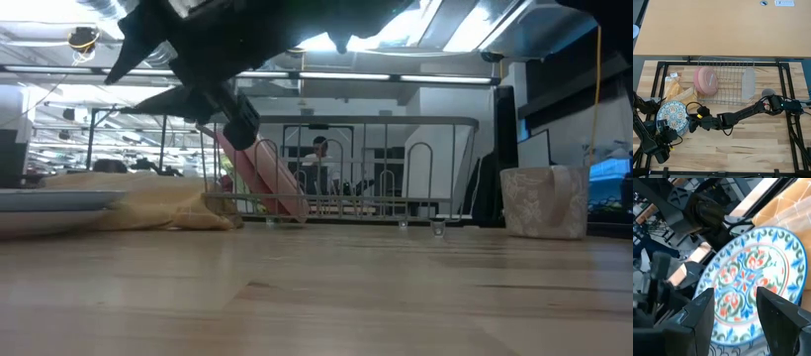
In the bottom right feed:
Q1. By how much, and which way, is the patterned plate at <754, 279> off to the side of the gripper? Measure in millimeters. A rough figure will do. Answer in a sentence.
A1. The TCP must translate sideways to align with the patterned plate at <754, 279>, by 43 millimeters right.

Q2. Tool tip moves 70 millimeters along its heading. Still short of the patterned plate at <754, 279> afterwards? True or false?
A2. True.

